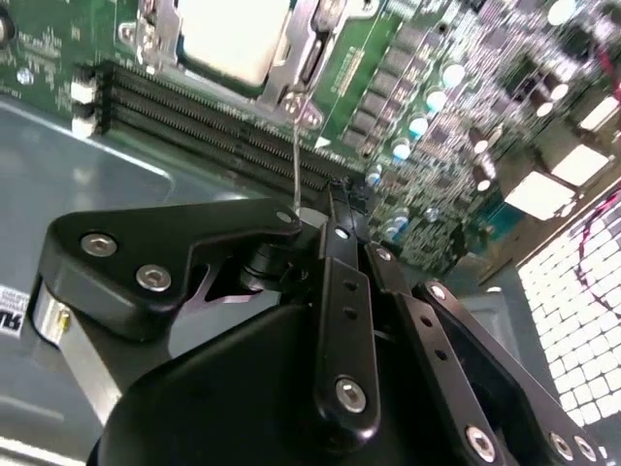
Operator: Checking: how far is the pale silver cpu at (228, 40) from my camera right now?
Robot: 0.164 metres
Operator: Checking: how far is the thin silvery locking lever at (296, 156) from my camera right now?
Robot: 0.199 metres
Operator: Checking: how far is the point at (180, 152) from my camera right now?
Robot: 0.213 metres
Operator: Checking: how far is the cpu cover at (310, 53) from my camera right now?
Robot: 0.165 metres
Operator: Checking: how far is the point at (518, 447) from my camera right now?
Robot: 0.079 metres
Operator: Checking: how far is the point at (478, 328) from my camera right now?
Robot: 0.106 metres
